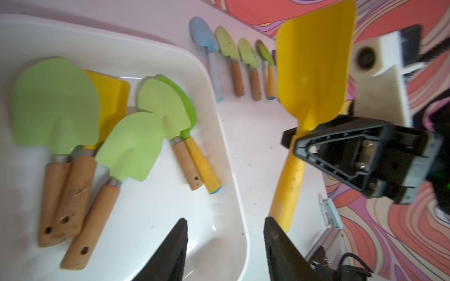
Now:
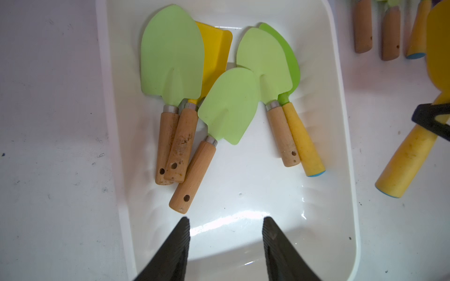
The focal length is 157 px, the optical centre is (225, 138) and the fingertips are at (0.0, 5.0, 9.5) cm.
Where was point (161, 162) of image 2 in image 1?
[46, 220]
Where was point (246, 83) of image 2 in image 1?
[150, 123]
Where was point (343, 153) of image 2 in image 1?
[229, 171]
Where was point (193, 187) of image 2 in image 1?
[93, 236]
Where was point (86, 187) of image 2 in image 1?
out of view
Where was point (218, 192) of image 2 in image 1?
[127, 232]
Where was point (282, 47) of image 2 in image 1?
[178, 94]
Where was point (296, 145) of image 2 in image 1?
[198, 170]
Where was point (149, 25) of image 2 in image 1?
[22, 74]
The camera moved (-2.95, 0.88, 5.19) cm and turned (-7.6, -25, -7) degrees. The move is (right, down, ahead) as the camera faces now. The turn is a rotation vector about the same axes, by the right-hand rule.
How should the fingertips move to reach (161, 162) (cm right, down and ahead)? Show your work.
In image 1: (46, 220)
Lens distortion: small
Corrected for the turn = (46, 220) rotated by (7.6, 25, 7) degrees = (155, 165)
Parallax in x = 155 - 161 = -6 px, too small to triangulate
Depth by eye: about 18.1 cm
Right of the camera: about -7.4 cm
Down from the camera: about 2.6 cm
From the fingertips = (right, down, depth) - fingertips = (-7.4, 2.6, 18.1) - (0.0, 5.0, 9.5) = (-7.4, -2.4, 8.6) cm
Between the fingers? no
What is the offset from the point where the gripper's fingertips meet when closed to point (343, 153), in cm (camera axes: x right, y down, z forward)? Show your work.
In image 1: (229, 171)
Lens distortion: small
Corrected for the turn = (229, 171) rotated by (7.6, 25, 7) degrees = (299, 157)
Parallax in x = 299 - 343 = -44 px
Pixels from centre = 299 - 225 = 74 px
Depth = (focal length * move right - pixels from centre * move ahead) / parallax = (157 * (-2.95) - 74 * 5.19) / (-44) = (-463.15 - 384.06) / (-44) = -847.21 / (-44) = 19.3 cm
Right of the camera: about 14.6 cm
Down from the camera: about 1.7 cm
From the fingertips = (right, down, depth) - fingertips = (14.6, 1.7, 19.3) - (0.0, 5.0, 9.5) = (14.6, -3.3, 9.8) cm
Between the fingers? no
